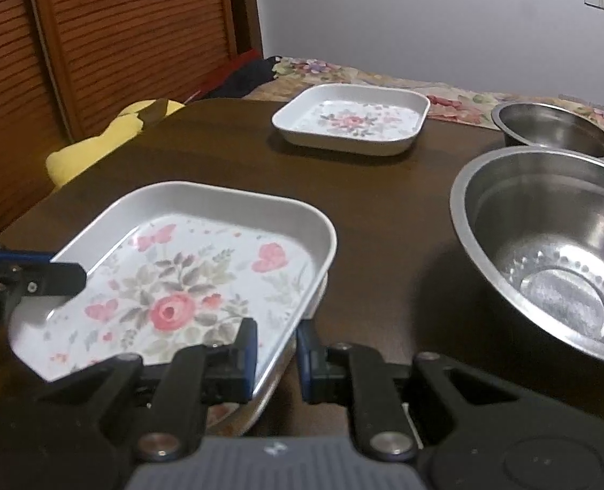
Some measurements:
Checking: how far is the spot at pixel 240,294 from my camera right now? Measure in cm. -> 16.7
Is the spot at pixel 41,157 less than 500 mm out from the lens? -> No
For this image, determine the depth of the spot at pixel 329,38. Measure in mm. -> 1994
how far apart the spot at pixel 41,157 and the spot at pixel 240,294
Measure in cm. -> 84.4
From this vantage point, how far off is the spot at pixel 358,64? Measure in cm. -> 202.3
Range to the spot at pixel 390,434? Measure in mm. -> 59
